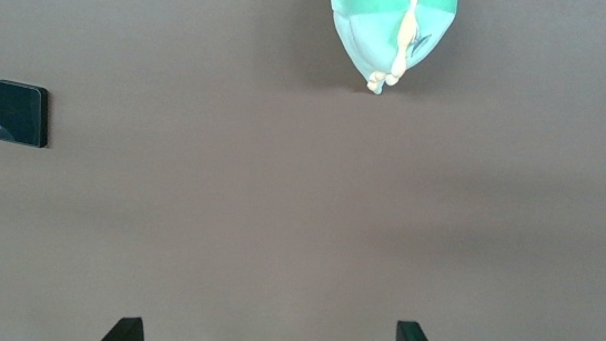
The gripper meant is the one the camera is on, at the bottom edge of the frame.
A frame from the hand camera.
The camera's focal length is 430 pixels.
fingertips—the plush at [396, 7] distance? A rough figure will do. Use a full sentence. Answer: Measured at the fingertips, my distance to the plush at [396, 7] is 31 cm.
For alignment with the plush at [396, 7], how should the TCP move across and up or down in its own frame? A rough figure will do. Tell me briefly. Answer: Move the gripper 10 cm right and 18 cm up.
